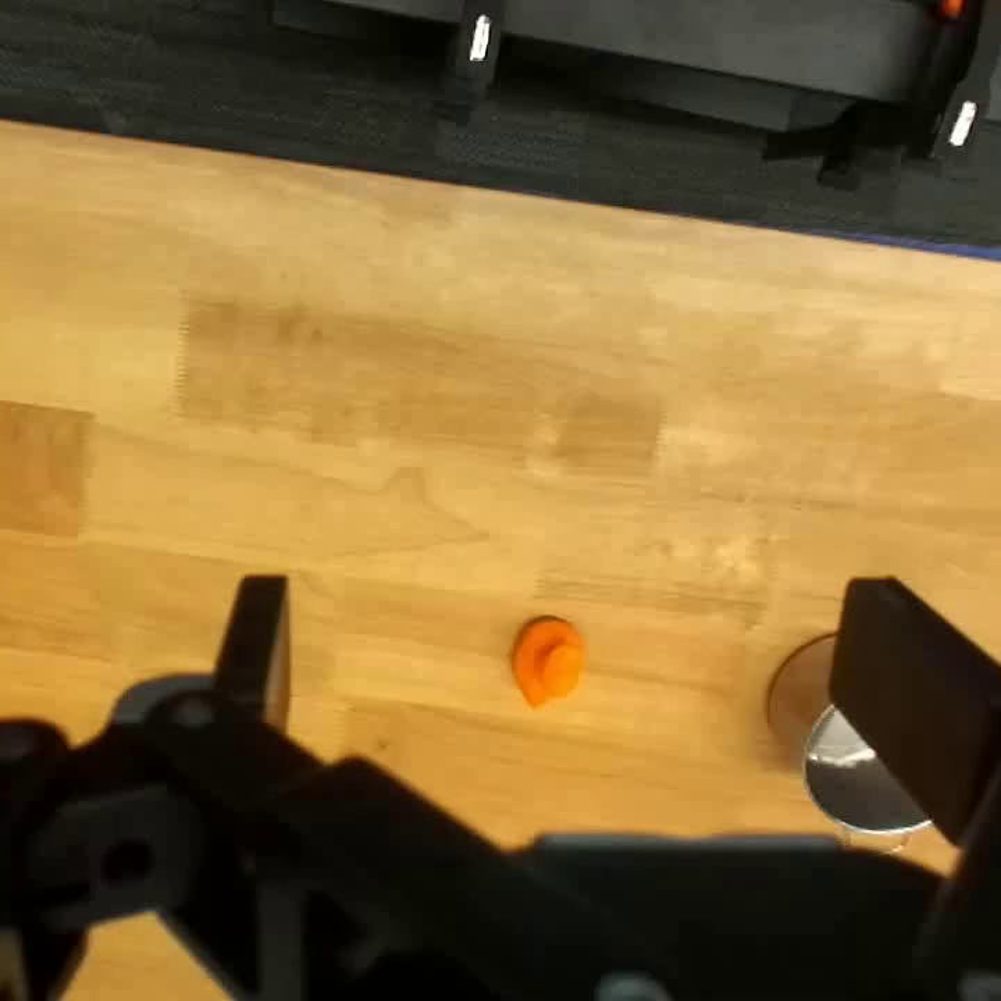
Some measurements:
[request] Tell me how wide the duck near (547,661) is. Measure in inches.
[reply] Roughly 1.7 in
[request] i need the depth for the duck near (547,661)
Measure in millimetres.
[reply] Roughly 588 mm
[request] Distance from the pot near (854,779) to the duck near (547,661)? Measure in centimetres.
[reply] Roughly 19.9 cm
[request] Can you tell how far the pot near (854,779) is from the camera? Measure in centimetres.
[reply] Roughly 60.4 cm
